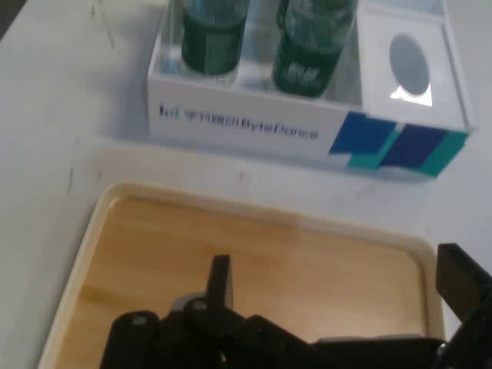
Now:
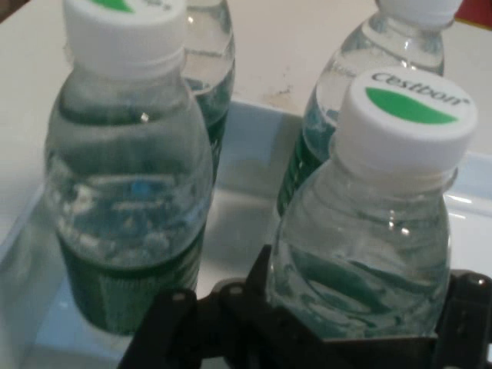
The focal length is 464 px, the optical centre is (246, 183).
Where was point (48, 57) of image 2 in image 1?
out of view
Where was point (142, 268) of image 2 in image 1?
[225, 28]
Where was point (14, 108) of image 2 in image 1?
out of view
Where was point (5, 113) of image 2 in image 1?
out of view
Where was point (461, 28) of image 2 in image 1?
out of view
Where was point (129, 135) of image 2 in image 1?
out of view
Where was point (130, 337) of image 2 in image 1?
[213, 77]
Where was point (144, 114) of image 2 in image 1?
out of view
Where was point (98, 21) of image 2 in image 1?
out of view
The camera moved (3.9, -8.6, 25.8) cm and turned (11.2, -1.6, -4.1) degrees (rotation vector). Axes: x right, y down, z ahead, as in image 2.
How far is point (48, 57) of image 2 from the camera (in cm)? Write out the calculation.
In image 1: out of view, so can't triangulate
Depth ≈ 40.0 cm
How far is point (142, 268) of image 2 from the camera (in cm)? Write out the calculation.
In image 1: (225, 28)
Lens distortion: small
Corrected for the turn = (225, 28) rotated by (-11.2, 1.6, 4.1) degrees = (246, 123)
Parallax in y = 123 - 268 = -145 px
Pixels from centre = 123 - 183 = -60 px
Depth = (focal length · move down - pixels from centre · move ahead) / parallax = (464 · (-8.6) - (-60) · 25.8) / (-145) = (-3990.4 - (-1548)) / (-145) = -2442.4 / (-145) = 16.8 cm
